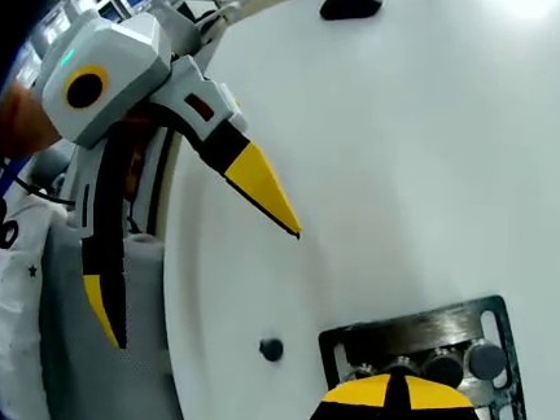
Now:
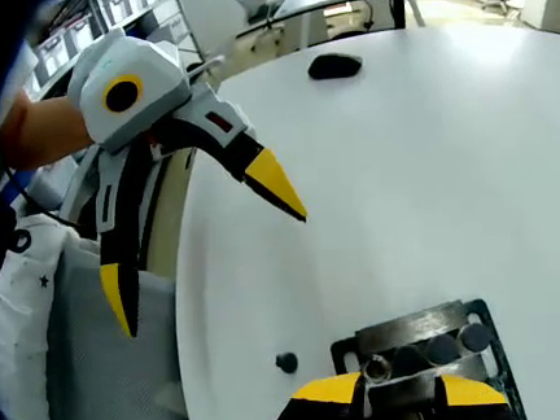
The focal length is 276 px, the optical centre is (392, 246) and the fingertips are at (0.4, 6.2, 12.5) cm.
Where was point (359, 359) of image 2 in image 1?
[351, 355]
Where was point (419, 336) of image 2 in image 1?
[418, 345]
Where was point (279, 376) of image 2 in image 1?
[266, 364]
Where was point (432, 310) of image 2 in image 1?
[438, 313]
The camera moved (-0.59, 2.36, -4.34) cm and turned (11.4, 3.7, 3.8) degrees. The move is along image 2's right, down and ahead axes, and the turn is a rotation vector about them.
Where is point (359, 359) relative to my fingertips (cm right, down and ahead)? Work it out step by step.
Same point in image 1: (351, 355)
Lens distortion: small
Corrected for the turn = (351, 355) rotated by (-11.4, -3.7, -3.8) degrees = (337, 430)
Disparity in y = 430 - 359 = 71 px
Pixels from centre = 430 - 246 = 184 px
Depth = (focal length · move down - pixels from centre · move ahead) / disparity = (276 · 2.36 - 184 · (-4.34)) / 71 = (651.36 - (-798.56)) / 71 = 1449.92 / 71 = 20.4 cm
Right of the camera ≈ -2.6 cm
Down from the camera ≈ 8.9 cm
Offset = (right, down, depth) - fingertips = (-2.6, 8.9, 20.4) - (0.4, 6.2, 12.5) = (-3.0, 2.7, 7.9) cm
Between the fingers? no
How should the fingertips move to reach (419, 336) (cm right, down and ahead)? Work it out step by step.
Same point in image 1: (418, 345)
Lens distortion: small
Corrected for the turn = (418, 345) rotated by (-11.4, -3.7, -3.8) degrees = (411, 410)
Disparity in y = 410 - 336 = 74 px
Pixels from centre = 410 - 246 = 164 px
Depth = (focal length · move down - pixels from centre · move ahead) / disparity = (276 · 2.36 - 164 · (-4.34)) / 74 = (651.36 - (-711.76)) / 74 = 1363.12 / 74 = 18.4 cm
Right of the camera ≈ 1.8 cm
Down from the camera ≈ 6.2 cm
Offset = (right, down, depth) - fingertips = (1.8, 6.2, 18.4) - (0.4, 6.2, 12.5) = (1.4, 0.0, 5.9) cm
Between the fingers? no
